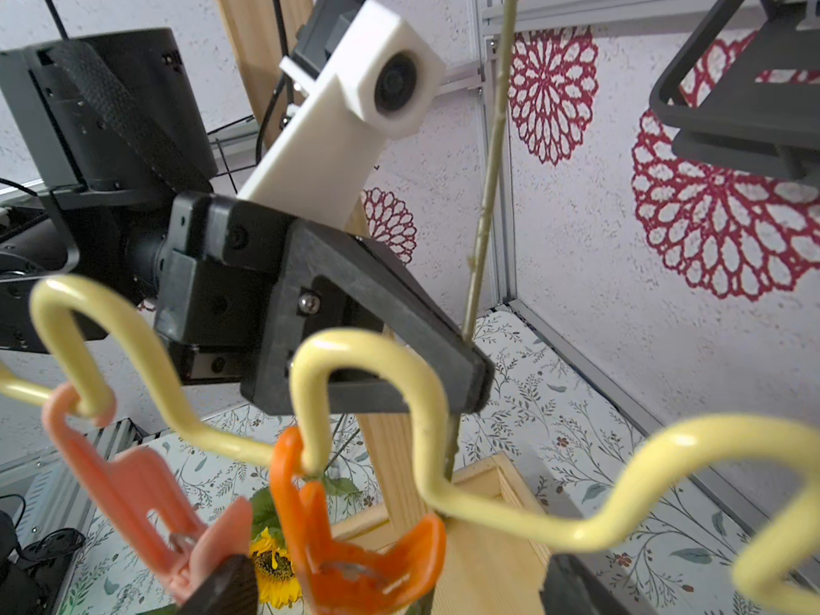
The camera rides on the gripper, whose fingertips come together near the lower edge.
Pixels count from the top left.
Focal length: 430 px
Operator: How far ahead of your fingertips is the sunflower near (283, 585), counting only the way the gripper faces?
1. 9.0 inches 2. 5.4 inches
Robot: 1
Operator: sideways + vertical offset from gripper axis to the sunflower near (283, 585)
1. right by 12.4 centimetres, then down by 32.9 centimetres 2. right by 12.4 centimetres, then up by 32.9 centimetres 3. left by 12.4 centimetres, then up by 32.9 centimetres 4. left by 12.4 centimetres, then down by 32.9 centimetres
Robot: 4
